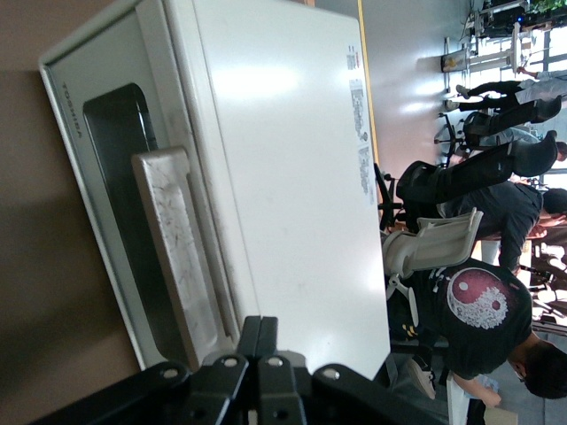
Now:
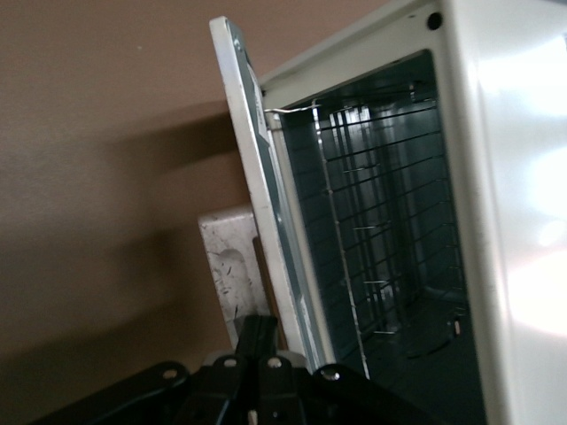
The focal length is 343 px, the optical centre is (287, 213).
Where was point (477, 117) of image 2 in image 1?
[209, 111]
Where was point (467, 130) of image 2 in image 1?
[198, 123]
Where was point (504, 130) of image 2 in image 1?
[249, 125]
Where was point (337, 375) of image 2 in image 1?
on the gripper
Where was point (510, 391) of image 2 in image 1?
hidden
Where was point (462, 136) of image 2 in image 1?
[195, 129]
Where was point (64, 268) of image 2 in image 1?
out of view
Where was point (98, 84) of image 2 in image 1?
out of view
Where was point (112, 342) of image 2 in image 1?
out of view
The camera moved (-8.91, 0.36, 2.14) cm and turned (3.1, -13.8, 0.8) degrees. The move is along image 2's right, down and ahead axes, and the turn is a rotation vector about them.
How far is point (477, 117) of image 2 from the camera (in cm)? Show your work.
Match in image 1: (209, 111)
Lens distortion: small
Without the rotation = (209, 111) rotated by (-3.1, 13.8, -0.8) degrees = (292, 134)
Parallax in x = 292 − 477 = -185 px
Pixels from centre = 292 − 287 = 5 px
Depth = (focal length × move right − pixels from centre × move ahead) ÷ parallax = (343 × (-8.91) − 5 × 2.14) ÷ (-185) = (-3056.13 − 10.7) ÷ (-185) = -3066.83 ÷ (-185) = 16.6 cm
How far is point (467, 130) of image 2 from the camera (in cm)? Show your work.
Match in image 1: (198, 123)
Lens distortion: small
Without the rotation = (198, 123) rotated by (-3.1, 13.8, -0.8) degrees = (282, 146)
Parallax in x = 282 − 467 = -185 px
Pixels from centre = 282 − 287 = -5 px
Depth = (focal length × move right − pixels from centre × move ahead) ÷ parallax = (343 × (-8.91) − (-5) × 2.14) ÷ (-185) = (-3056.13 − (-10.7)) ÷ (-185) = -3045.43 ÷ (-185) = 16.5 cm
